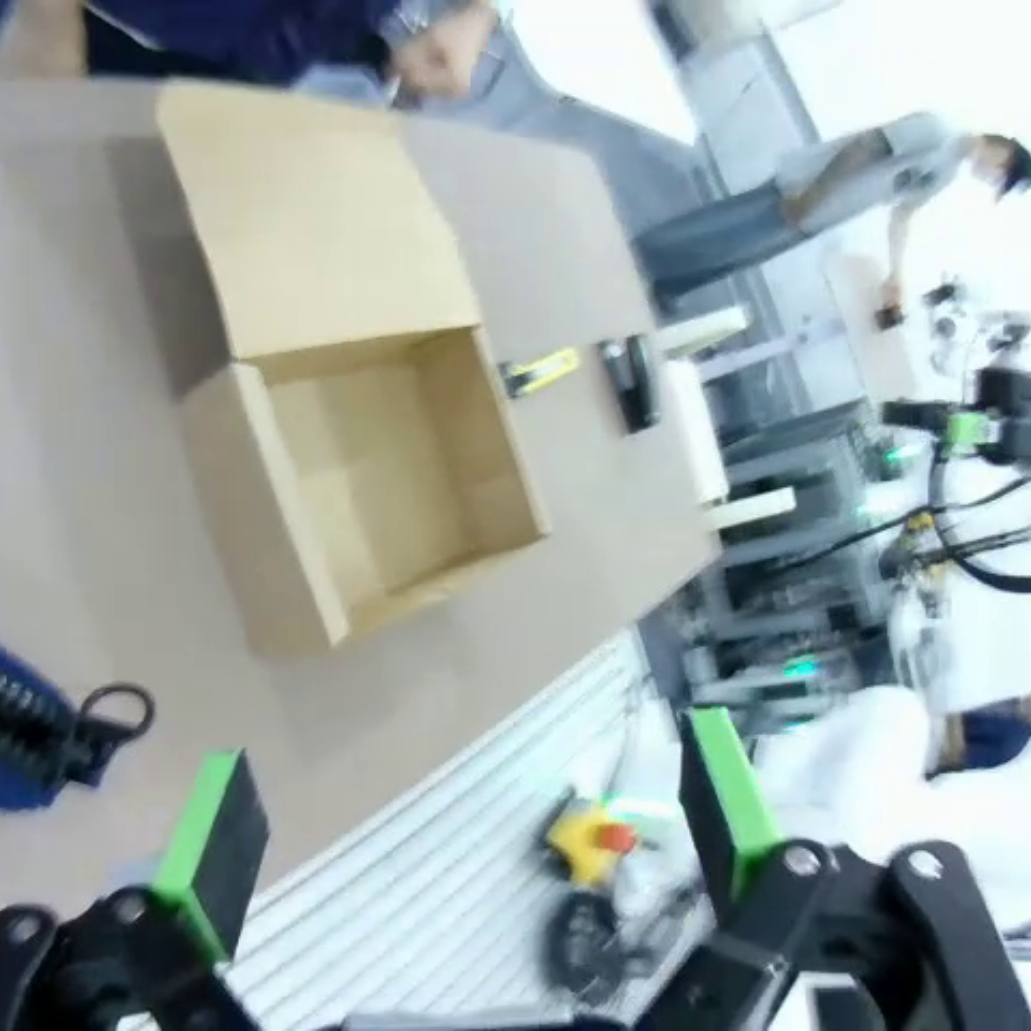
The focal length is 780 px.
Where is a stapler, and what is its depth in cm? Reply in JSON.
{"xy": [628, 355], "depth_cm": 92.2}
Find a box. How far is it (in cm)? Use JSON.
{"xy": [355, 452], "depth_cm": 60.6}
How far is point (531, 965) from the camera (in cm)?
82.9
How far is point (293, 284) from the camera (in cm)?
47.5
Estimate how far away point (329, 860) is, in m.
0.672
